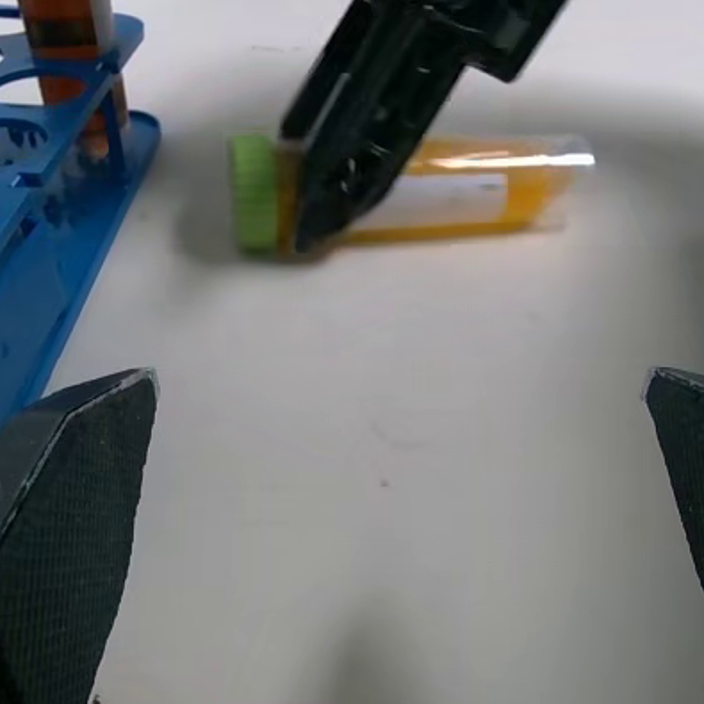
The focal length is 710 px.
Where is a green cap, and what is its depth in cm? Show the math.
Pixel: (252, 150)
Endpoints: (253, 134), (253, 250)
Apparent span = 250 − 134 = 116 px
Physical span ≈ 3.6 cm
Depth = focal length × physical span / apparent span = 710 × 3.6 / 116 = 22.0 cm
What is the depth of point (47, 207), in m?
0.21
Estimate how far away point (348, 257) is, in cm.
22.5
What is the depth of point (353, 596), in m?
0.14
